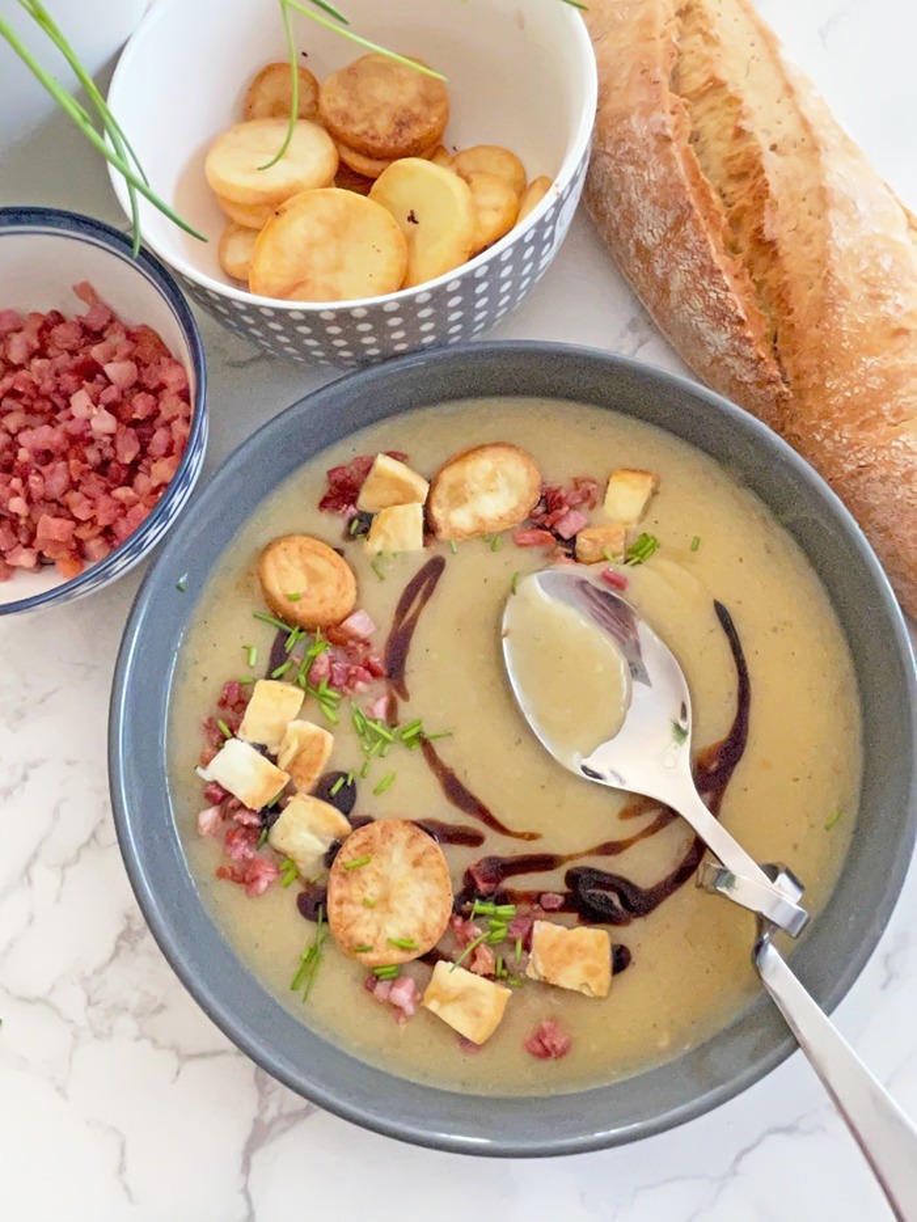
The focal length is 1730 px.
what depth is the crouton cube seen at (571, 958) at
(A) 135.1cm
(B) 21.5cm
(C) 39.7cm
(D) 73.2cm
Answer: C
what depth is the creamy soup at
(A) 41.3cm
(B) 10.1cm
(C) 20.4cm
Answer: A
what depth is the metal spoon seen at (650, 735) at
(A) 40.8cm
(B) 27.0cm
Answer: A
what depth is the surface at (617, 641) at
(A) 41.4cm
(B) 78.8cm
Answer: A
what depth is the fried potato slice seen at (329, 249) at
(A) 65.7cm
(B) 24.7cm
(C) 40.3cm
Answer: C
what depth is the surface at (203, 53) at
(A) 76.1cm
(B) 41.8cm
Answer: B
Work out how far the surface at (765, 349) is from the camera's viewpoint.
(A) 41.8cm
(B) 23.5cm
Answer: A
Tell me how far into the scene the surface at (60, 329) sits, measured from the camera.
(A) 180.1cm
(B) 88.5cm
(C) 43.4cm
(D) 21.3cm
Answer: C
